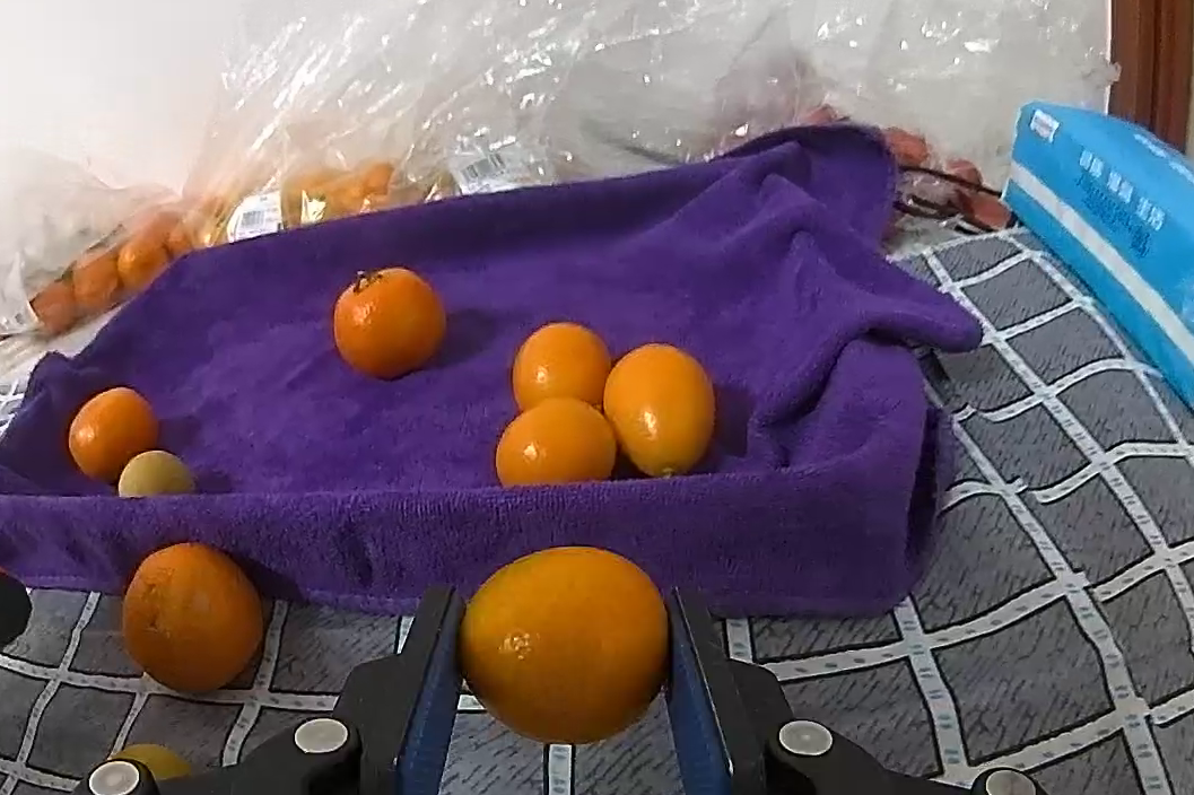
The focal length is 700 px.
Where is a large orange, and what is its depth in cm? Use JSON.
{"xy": [660, 396], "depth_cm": 18.9}
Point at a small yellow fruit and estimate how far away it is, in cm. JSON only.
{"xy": [151, 472], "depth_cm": 21.0}
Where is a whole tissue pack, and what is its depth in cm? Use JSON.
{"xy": [1073, 182], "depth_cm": 21.7}
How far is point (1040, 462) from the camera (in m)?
0.17
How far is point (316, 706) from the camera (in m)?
0.16
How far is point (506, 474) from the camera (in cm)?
18.8
